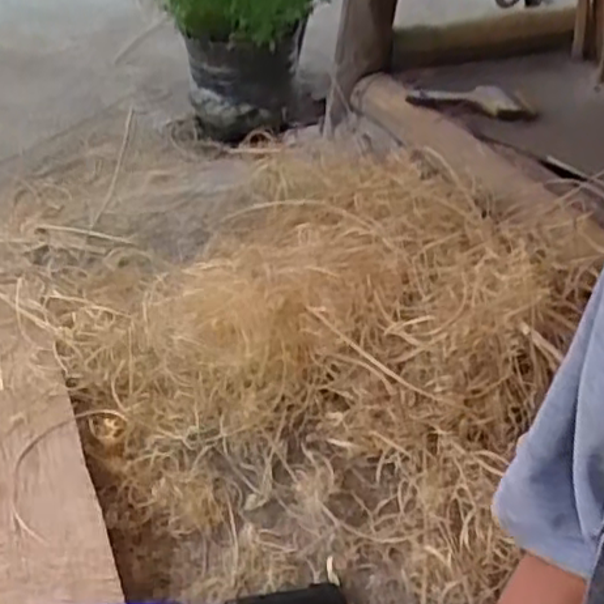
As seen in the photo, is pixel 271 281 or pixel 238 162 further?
pixel 238 162

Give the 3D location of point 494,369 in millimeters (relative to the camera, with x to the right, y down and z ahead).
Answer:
(220, 77, 925)

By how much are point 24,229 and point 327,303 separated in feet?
1.830

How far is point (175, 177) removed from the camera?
1518 mm

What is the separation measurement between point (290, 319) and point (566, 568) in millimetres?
623

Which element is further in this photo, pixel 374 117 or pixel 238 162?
pixel 238 162

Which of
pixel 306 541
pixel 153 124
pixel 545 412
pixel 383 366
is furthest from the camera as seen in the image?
pixel 153 124

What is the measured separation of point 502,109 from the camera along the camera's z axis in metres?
1.355

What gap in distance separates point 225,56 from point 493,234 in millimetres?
670

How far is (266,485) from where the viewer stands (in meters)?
0.951

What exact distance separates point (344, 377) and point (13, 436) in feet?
1.301

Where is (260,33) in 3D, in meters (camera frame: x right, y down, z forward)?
(-0.073, -0.472, 1.417)

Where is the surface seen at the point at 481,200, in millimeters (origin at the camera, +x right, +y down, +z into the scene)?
(255, -144, 1155)

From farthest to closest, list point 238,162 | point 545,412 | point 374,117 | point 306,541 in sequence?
point 238,162 > point 374,117 > point 306,541 > point 545,412

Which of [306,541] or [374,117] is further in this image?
[374,117]

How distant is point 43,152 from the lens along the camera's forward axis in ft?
5.248

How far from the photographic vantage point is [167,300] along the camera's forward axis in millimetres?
1025

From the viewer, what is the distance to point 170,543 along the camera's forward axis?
880mm

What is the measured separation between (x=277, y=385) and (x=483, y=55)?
0.808m

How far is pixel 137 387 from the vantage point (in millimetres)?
1020

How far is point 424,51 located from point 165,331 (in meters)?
0.743

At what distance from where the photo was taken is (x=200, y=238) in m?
1.316

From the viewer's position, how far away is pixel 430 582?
2.759 feet
